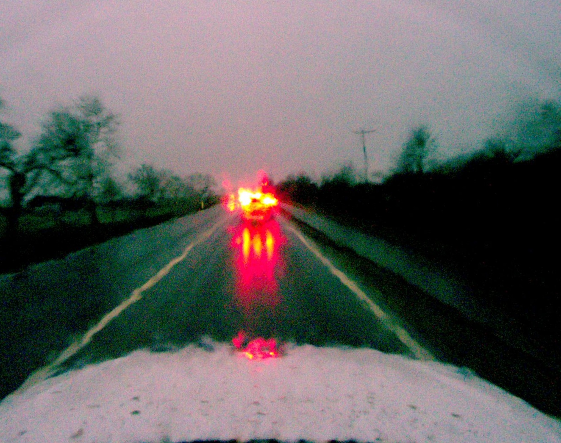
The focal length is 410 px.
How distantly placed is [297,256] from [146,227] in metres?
14.4

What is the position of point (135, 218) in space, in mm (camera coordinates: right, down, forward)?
(-11523, -203, 31563)

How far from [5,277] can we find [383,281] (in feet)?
25.1

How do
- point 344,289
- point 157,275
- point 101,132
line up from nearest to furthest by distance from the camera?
1. point 344,289
2. point 157,275
3. point 101,132

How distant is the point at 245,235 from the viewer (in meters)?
22.0

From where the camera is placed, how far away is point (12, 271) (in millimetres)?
9305

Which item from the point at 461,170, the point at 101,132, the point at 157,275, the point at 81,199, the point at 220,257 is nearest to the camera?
the point at 157,275

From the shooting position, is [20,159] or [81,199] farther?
[81,199]

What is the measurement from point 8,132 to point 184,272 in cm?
1937

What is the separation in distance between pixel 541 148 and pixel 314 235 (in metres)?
7.74

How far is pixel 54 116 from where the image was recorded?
32314 mm

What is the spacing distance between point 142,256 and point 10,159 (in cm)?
1798

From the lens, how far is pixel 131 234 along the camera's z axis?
17.0 meters

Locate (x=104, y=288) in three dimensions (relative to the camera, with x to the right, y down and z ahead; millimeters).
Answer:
(-2984, 1106, 6751)

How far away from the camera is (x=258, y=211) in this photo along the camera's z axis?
71.8ft

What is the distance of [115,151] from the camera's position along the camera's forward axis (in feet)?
115

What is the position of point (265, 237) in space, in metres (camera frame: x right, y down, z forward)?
(-0.92, 0.82, 22.00)

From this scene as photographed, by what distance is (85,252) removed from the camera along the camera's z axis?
12.3m

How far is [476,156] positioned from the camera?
1292cm

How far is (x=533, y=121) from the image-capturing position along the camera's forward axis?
31.4 feet

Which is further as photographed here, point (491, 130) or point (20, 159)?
point (20, 159)

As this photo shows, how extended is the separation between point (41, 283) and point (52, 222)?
1303 cm

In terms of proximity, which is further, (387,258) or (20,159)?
(20,159)
